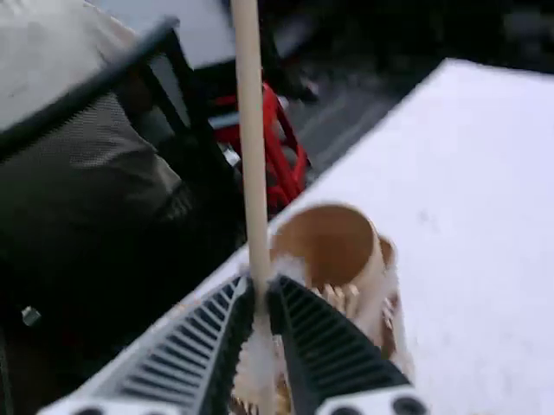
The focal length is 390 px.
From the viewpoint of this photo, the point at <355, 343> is 9 centimetres away.
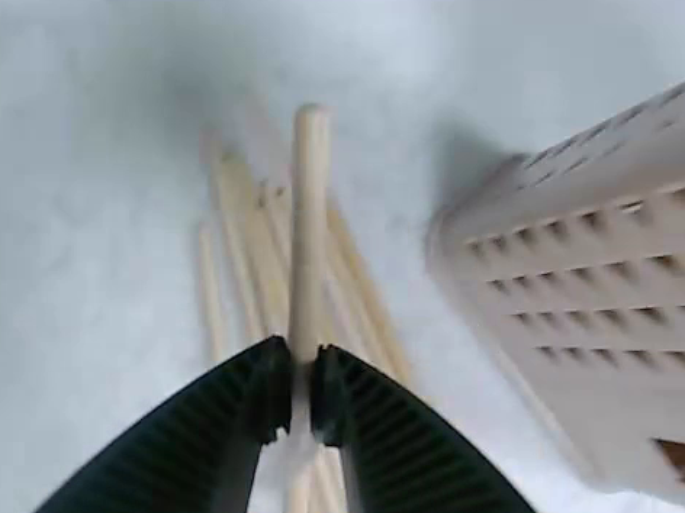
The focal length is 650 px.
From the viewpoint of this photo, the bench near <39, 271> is 22 centimetres away.
